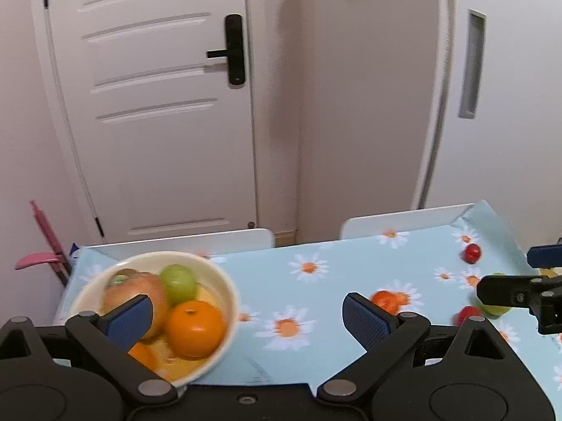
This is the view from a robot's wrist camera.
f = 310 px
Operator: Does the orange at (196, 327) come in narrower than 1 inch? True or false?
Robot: false
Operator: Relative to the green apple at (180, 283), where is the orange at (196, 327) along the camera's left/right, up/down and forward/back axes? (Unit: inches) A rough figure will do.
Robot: right 1 inch; down 1 inch; back 2 inches
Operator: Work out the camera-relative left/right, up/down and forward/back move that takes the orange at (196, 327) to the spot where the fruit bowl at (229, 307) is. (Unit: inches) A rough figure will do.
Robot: right 1 inch; up 0 inches; forward 2 inches
